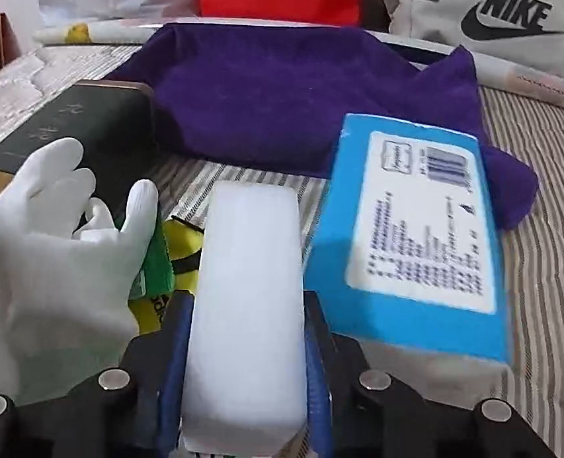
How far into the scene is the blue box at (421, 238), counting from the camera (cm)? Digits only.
17.1
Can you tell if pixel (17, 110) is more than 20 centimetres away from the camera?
Yes.
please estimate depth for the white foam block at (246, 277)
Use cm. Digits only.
10.7
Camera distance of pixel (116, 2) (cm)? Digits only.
46.2
